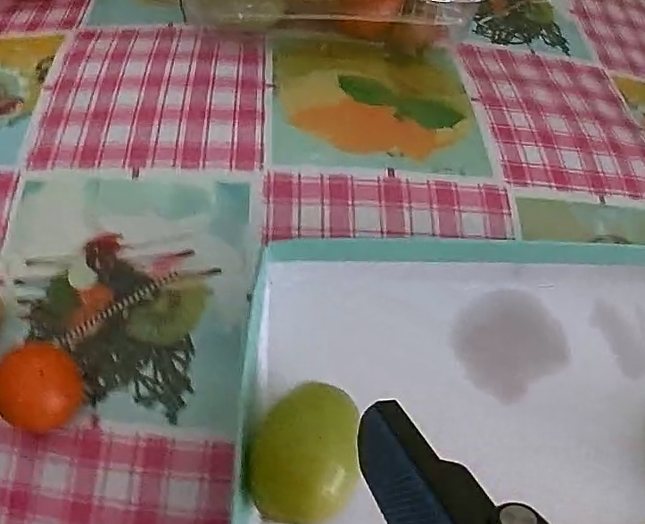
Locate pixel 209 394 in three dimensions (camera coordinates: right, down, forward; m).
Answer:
(-0.044, 0.053, 0.212)

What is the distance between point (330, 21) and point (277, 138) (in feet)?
0.325

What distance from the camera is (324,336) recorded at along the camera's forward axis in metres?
0.226

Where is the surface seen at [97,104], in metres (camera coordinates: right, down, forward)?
(-0.120, -0.088, 0.272)

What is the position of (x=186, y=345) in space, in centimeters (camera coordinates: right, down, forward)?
(-5.6, 3.5, 22.0)

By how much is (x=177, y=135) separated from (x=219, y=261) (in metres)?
0.074

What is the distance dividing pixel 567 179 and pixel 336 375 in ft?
0.553

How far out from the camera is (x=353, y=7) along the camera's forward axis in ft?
0.899

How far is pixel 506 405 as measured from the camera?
0.220m

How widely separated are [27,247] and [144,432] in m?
0.107

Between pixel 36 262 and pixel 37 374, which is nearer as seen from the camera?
pixel 37 374

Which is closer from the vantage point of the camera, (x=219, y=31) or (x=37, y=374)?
(x=37, y=374)

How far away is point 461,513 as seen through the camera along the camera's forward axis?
0.265 feet

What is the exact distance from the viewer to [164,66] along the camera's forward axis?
0.293 meters

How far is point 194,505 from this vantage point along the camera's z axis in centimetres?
19.0

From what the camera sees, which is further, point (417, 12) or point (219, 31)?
point (219, 31)

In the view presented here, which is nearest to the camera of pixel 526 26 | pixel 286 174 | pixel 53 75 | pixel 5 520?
pixel 5 520

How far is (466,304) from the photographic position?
0.240 metres

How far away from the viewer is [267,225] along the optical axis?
249 mm

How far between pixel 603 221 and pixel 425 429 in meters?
0.152

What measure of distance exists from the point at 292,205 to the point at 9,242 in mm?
137

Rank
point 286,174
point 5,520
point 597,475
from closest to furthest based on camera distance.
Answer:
point 5,520 → point 597,475 → point 286,174

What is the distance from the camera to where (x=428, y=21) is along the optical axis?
0.921ft
